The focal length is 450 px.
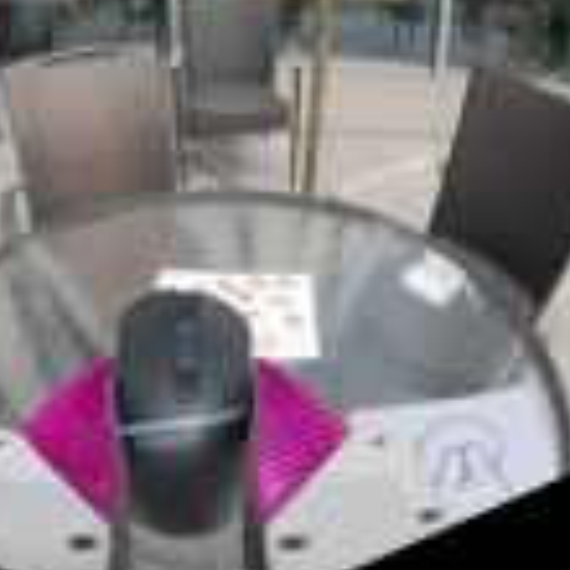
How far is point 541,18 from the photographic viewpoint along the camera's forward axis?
2.69m

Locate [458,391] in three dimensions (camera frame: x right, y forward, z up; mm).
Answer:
(224, 533, -141)

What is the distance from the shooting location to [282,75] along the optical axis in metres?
2.66

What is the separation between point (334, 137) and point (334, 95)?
275 mm

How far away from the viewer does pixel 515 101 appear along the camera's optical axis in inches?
41.98

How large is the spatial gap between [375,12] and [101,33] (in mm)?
1896

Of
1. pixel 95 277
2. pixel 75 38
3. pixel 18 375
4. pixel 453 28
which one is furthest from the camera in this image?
pixel 453 28

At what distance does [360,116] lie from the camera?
290.7 centimetres

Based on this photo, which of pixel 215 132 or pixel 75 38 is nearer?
pixel 215 132

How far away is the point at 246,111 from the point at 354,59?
4.213ft

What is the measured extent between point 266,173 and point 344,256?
70.51 inches

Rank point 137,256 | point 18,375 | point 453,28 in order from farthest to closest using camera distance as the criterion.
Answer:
point 453,28, point 137,256, point 18,375

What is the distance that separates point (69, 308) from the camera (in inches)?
22.39

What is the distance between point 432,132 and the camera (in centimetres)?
305.6

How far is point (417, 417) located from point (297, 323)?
0.664 ft

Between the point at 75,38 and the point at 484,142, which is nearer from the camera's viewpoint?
the point at 484,142

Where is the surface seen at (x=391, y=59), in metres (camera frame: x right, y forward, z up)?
(0.832, 2.901, 1.535)

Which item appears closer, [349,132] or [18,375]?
[18,375]

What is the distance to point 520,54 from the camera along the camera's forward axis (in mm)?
2881

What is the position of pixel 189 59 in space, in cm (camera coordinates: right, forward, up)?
(-48.4, 218.0, 120.4)

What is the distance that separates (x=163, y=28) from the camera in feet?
8.11

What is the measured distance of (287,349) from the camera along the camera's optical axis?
56.5cm

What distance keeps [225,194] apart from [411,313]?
39.8cm
